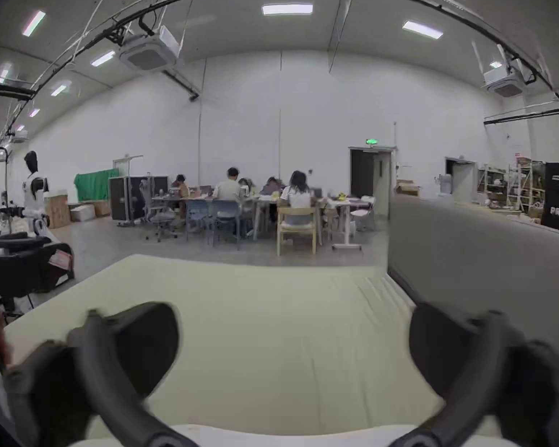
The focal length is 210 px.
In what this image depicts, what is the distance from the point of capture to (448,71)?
4387 millimetres

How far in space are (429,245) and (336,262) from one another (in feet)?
6.485

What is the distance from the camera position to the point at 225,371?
54.4 centimetres

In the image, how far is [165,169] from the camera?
6.135 metres

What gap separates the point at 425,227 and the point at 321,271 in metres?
0.718

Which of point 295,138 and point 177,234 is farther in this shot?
point 295,138

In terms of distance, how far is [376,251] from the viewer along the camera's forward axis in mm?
3068

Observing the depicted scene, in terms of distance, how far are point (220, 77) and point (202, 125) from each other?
1734 mm

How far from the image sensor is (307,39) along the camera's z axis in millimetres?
4486

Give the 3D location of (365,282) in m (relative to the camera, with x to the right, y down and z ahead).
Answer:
(0.502, 0.356, 1.121)

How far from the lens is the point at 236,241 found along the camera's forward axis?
12.348ft

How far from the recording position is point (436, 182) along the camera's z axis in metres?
5.610

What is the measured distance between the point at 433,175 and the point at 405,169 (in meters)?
1.208

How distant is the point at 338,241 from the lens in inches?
144.93

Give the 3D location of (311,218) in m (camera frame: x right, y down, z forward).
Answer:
(0.459, -0.072, 2.966)

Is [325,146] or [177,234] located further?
[325,146]

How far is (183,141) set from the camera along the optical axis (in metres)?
5.910

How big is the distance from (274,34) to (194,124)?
3763mm

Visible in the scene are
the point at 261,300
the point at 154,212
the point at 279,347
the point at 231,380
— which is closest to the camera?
the point at 231,380

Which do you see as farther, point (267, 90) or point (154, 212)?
point (267, 90)

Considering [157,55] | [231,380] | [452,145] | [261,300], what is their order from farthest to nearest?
[452,145] → [157,55] → [261,300] → [231,380]

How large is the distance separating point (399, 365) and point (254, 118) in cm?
638.0

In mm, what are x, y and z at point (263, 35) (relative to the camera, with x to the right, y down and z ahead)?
(-567, -5439, 4301)
